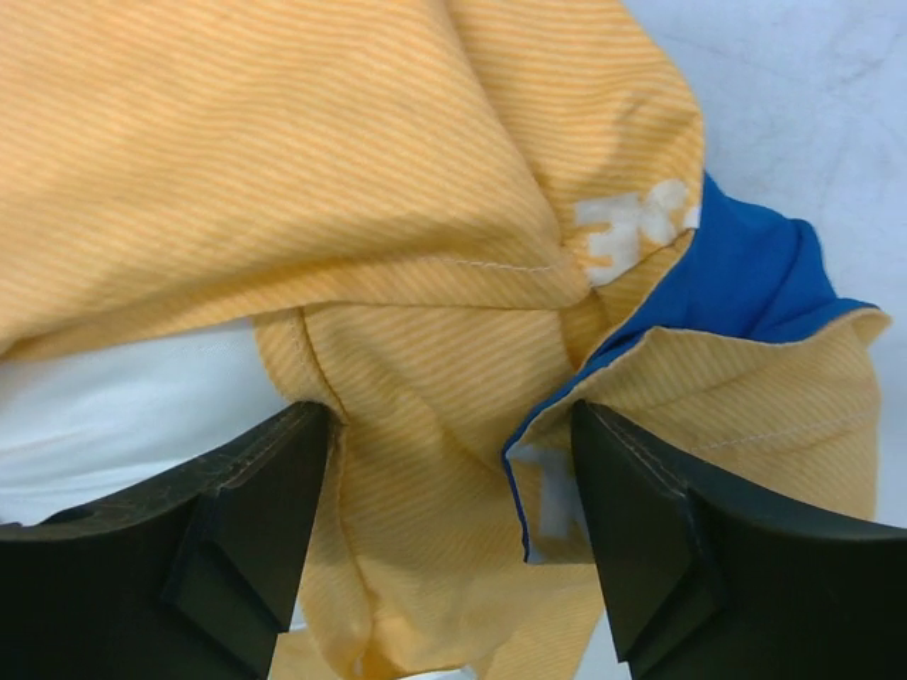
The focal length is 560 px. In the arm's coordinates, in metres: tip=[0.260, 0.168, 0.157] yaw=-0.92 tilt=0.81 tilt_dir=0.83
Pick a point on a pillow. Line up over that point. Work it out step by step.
Pillow: at (114, 411)
Spot straight below the gripper: (441, 415)
Gap right in the image ~ -0.072 m
Gap up in the image ~ 0.005 m
Image right, in the arm's axes = (cos(yaw), sin(yaw)) = (cos(-0.92), sin(-0.92)) = (0.606, -0.796)
Image up, in the arm's axes = (-sin(yaw), cos(yaw)) = (0.796, 0.606)
Move = gap right * image right + gap up * image up = -0.072 * (0.606, -0.796) + 0.005 * (0.796, 0.606) = (-0.040, 0.060) m
New position = tip + move = (0.260, 0.168) + (-0.040, 0.060) = (0.220, 0.228) m
Length of the move = sqrt((-0.040)**2 + 0.060**2) = 0.072 m
Already lined up (within 0.02 m)? 0.072 >= 0.02, so no
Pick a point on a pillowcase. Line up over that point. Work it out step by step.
Pillowcase: at (355, 170)
Spot straight below the gripper: (441, 415)
Gap right in the image ~ -0.007 m
Gap up in the image ~ 0.055 m
Image right, in the arm's axes = (cos(yaw), sin(yaw)) = (cos(-0.92), sin(-0.92)) = (0.606, -0.796)
Image up, in the arm's axes = (-sin(yaw), cos(yaw)) = (0.796, 0.606)
Move = gap right * image right + gap up * image up = -0.007 * (0.606, -0.796) + 0.055 * (0.796, 0.606) = (0.040, 0.039) m
New position = tip + move = (0.260, 0.168) + (0.040, 0.039) = (0.300, 0.207) m
Length of the move = sqrt(0.040**2 + 0.039**2) = 0.056 m
Already lined up (within 0.02 m)? 0.056 >= 0.02, so no
